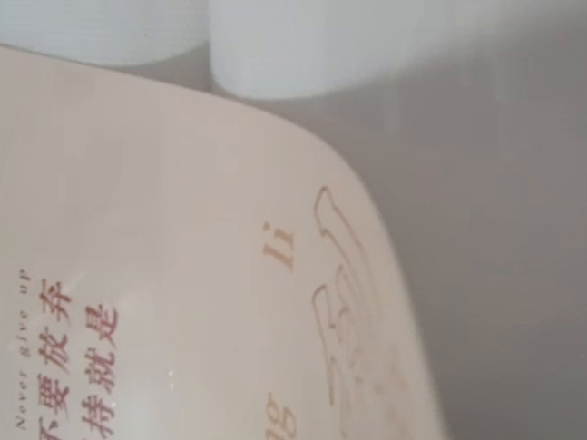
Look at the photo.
1. Is the gap between the camera and the partly inserted peach card at pixel 150,282 smaller than 300 mm? (Y/N)
Y
2. How far from the camera would you say the surface at 107,405 is in millimeters? Just the number.
138
3. From this vantage point, how far off is the surface at 43,93 in millimeters? Just the number.
131
4. please estimate depth for the surface at 511,165
Give it in millimeters. Just the number.
95
5. What is the distance between the surface at 442,409 and the partly inserted peach card at pixel 150,282, measured point to point in millimeters? Just the number.
61
6. The surface at 442,409 — depth in millimeters? Just the number.
109
7. Give me the range from the camera to the surface at 181,221. Give it in millimeters. Just the number.
120
